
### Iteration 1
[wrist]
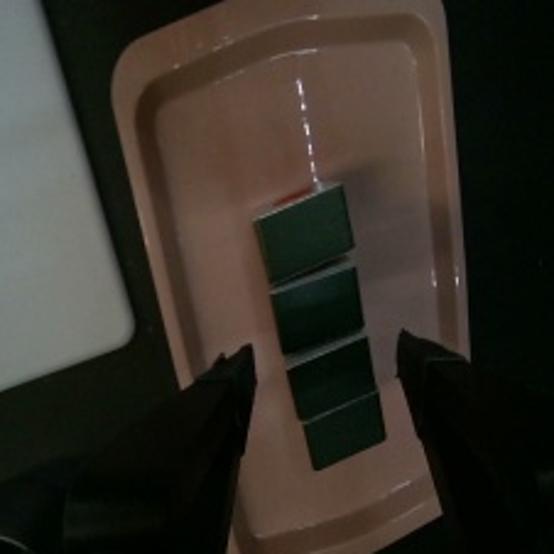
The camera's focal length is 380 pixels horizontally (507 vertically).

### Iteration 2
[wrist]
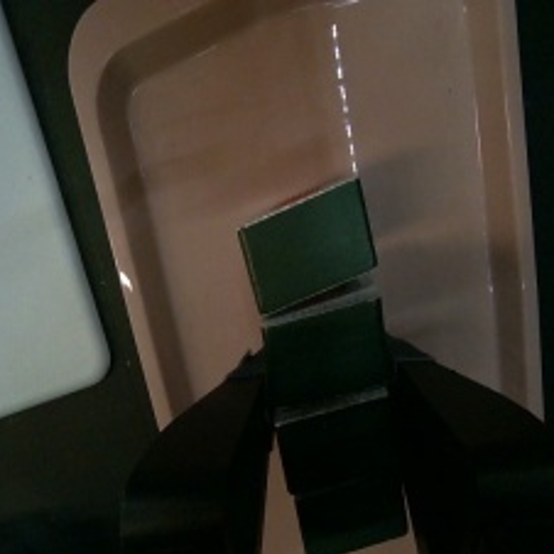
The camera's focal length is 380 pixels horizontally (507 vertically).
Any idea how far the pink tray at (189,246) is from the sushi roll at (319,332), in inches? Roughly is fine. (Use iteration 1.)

3in

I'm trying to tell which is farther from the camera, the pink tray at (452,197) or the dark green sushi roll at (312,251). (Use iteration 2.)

the pink tray

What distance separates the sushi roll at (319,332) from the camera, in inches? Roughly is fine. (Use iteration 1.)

6in

